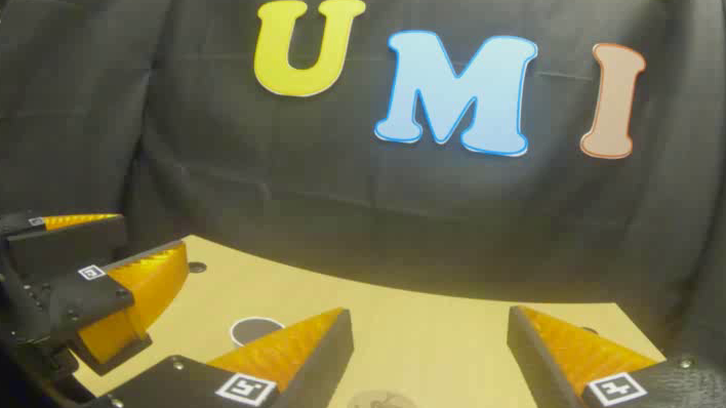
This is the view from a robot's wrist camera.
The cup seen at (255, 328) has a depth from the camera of 40.7cm.
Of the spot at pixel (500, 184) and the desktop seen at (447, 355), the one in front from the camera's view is the desktop seen at (447, 355).
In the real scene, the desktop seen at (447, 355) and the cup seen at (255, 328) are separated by 31.6cm, point to point.
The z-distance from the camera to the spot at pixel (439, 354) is 50.6cm.
